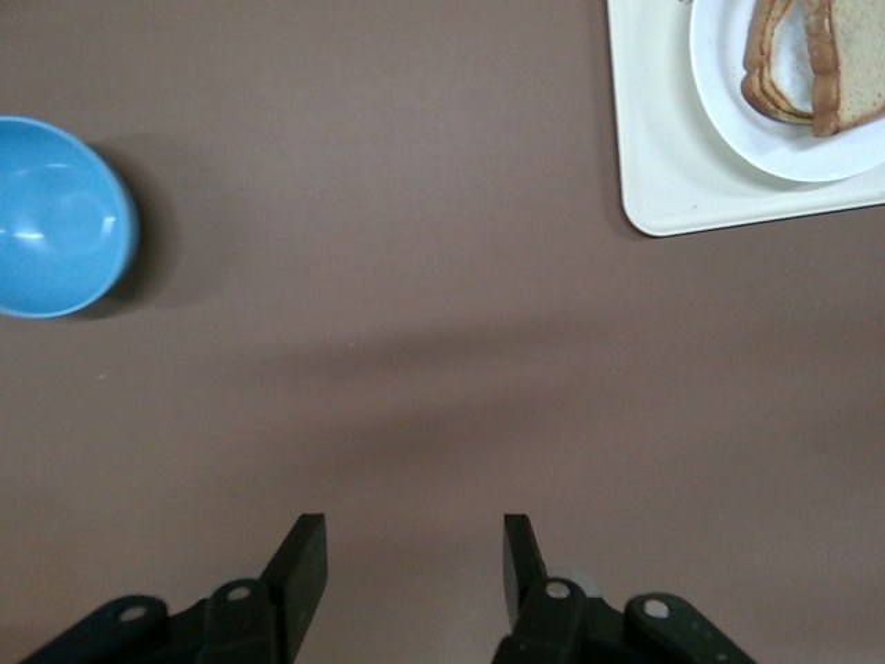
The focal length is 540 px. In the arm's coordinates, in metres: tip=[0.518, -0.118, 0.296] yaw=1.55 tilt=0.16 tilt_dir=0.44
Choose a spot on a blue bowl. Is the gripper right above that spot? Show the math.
Blue bowl: at (54, 217)
Spot straight below the gripper: (409, 331)
Gap right in the image ≈ -0.266 m
Gap up in the image ≈ 0.100 m
Image right, in the arm's axes = (cos(yaw), sin(yaw)) = (cos(1.55), sin(1.55)) = (0.021, 1.000)
Image up, in the arm's axes = (-sin(yaw), cos(yaw)) = (-1.000, 0.021)
Move = gap right * image right + gap up * image up = -0.266 * (0.021, 1.000) + 0.100 * (-1.000, 0.021) = (-0.106, -0.264) m
Target = tip + move = (0.518, -0.118) + (-0.106, -0.264) = (0.412, -0.382) m
Distance to move = sqrt((-0.106)^2 + (-0.264)^2) = 0.284 m
Lined up (within 0.02 m)? 0.284 >= 0.02, so no
